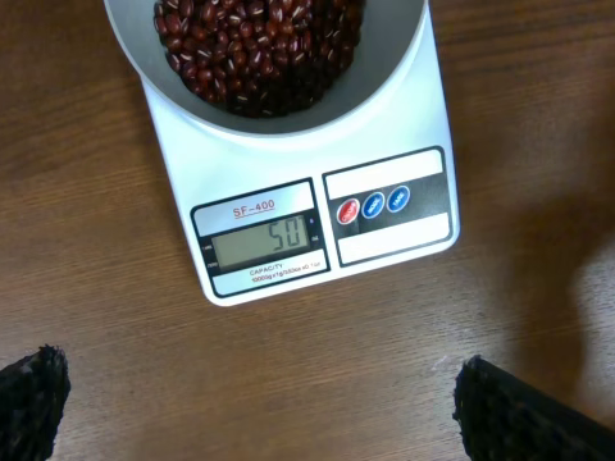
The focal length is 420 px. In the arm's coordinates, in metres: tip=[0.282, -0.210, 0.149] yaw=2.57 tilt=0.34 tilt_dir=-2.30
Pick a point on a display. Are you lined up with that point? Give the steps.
Display: pixel (278, 237)
Where the gripper would land: (254, 261)
Error right in the image ≈ 0.013 m
Error up in the image ≈ 0.013 m
Image right, in the arm's axes = (cos(yaw), sin(yaw)) = (cos(2.57), sin(2.57)) = (-0.841, 0.541)
Image up, in the arm's axes = (-sin(yaw), cos(yaw)) = (-0.541, -0.841)
Move = error right · image right + error up · image up = 0.013 · (-0.841, 0.541) + 0.013 · (-0.541, -0.841) = (-0.018, -0.004) m
New position = tip + move = (0.282, -0.210) + (-0.018, -0.004) = (0.264, -0.214) m
Length of the move = √((-0.018)² + (-0.004)²) = 0.018 m
Lined up (within 0.02 m)? 0.018 < 0.02, so yes
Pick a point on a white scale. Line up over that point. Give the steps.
White scale: pixel (318, 213)
Where the gripper would land: (254, 261)
Error right in the image ≈ 0.035 m
Error up in the image ≈ 0.027 m
Image right, in the arm's axes = (cos(yaw), sin(yaw)) = (cos(2.57), sin(2.57)) = (-0.841, 0.541)
Image up, in the arm's axes = (-sin(yaw), cos(yaw)) = (-0.541, -0.841)
Move = error right · image right + error up · image up = 0.035 · (-0.841, 0.541) + 0.027 · (-0.541, -0.841) = (-0.044, -0.004) m
New position = tip + move = (0.282, -0.210) + (-0.044, -0.004) = (0.238, -0.214) m
Length of the move = √((-0.044)² + (-0.004)²) = 0.044 m
Lined up before the move (within 0.02 m)? 0.044 ≥ 0.02, so no
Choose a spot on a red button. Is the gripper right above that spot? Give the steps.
Red button: pixel (350, 209)
Where the gripper would land: (254, 261)
Error right in the image ≈ 0.053 m
Error up in the image ≈ 0.029 m
Image right, in the arm's axes = (cos(yaw), sin(yaw)) = (cos(2.57), sin(2.57)) = (-0.841, 0.541)
Image up, in the arm's axes = (-sin(yaw), cos(yaw)) = (-0.541, -0.841)
Move = error right · image right + error up · image up = 0.053 · (-0.841, 0.541) + 0.029 · (-0.541, -0.841) = (-0.060, 0.004) m
New position = tip + move = (0.282, -0.210) + (-0.060, 0.004) = (0.222, -0.206) m
Length of the move = √((-0.060)² + 0.004²) = 0.060 m
Lined up (within 0.02 m)? 0.060 ≥ 0.02, so no
